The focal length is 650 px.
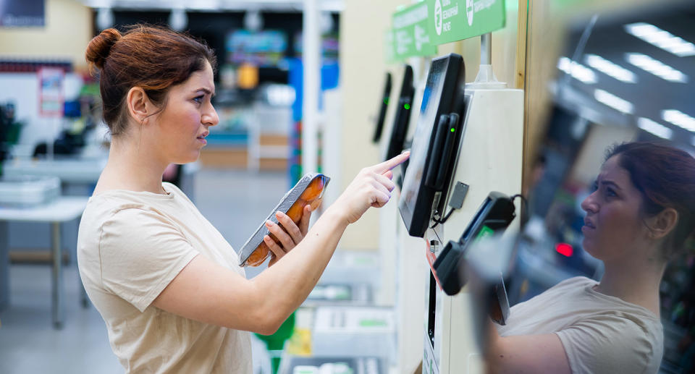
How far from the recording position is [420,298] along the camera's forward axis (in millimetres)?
2180

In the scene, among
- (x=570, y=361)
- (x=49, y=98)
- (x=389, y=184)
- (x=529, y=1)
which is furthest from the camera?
(x=49, y=98)

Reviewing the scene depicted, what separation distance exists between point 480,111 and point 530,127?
0.32 meters

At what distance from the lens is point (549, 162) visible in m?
1.35

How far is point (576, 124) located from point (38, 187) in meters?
4.88

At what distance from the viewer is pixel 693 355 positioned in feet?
2.78

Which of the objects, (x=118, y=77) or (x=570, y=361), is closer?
(x=570, y=361)

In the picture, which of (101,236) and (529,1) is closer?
(101,236)

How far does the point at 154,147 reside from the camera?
4.74ft

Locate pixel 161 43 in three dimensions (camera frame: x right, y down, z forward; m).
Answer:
(-0.41, -0.32, 1.43)

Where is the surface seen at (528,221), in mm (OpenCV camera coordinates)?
(385, 72, 1380)

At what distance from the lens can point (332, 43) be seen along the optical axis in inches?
671

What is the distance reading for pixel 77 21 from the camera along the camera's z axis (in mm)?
14773

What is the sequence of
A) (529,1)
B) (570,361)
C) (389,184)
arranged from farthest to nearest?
(529,1)
(389,184)
(570,361)

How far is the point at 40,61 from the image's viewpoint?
442 inches

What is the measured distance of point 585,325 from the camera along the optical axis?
1.07 meters

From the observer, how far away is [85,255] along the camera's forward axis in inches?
52.6

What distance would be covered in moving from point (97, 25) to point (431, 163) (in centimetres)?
1701

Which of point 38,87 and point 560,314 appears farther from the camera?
point 38,87

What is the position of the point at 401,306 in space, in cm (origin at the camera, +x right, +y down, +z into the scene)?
(18, 41, 222)

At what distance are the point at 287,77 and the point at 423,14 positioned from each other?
15.8 meters

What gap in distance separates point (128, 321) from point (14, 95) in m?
7.08

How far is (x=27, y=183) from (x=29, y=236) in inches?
63.0
